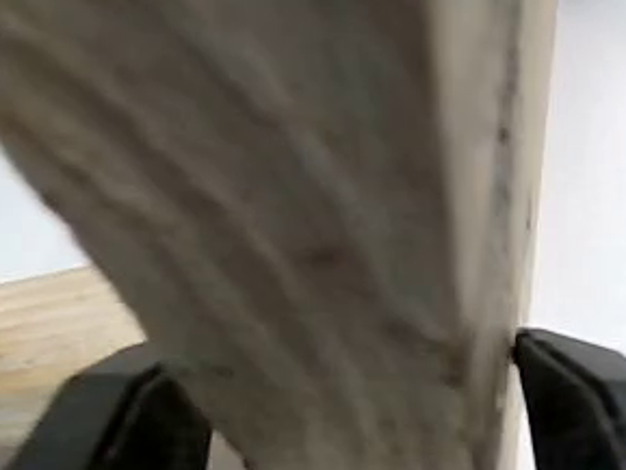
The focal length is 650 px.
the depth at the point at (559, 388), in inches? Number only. 3
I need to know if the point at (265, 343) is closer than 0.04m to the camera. No.
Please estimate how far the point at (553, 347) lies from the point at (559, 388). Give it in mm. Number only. 7
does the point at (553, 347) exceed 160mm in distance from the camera No.
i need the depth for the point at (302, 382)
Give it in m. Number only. 0.06
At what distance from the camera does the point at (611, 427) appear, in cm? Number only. 6
